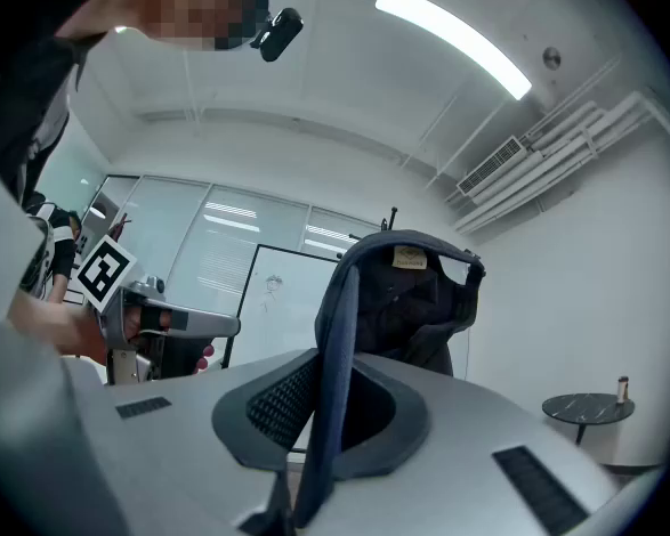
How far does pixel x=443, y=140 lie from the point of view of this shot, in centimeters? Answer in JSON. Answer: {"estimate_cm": 168.7}
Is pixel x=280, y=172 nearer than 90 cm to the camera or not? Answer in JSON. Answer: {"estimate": false}
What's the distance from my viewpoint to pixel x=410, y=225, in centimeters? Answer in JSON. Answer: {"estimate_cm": 206.1}
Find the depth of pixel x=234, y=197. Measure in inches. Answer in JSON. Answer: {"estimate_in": 60.7}
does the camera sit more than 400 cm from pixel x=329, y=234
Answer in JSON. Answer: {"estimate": false}
